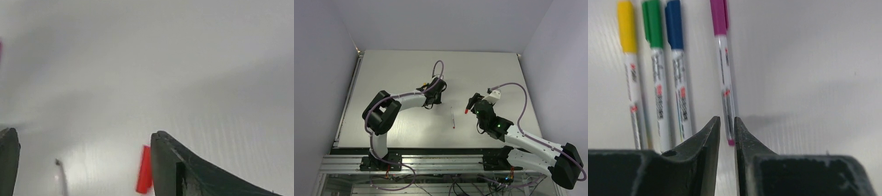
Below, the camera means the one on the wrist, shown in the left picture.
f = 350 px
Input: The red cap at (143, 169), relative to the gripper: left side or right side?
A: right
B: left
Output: A
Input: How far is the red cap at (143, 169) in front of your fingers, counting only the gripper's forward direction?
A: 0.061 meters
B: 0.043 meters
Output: A
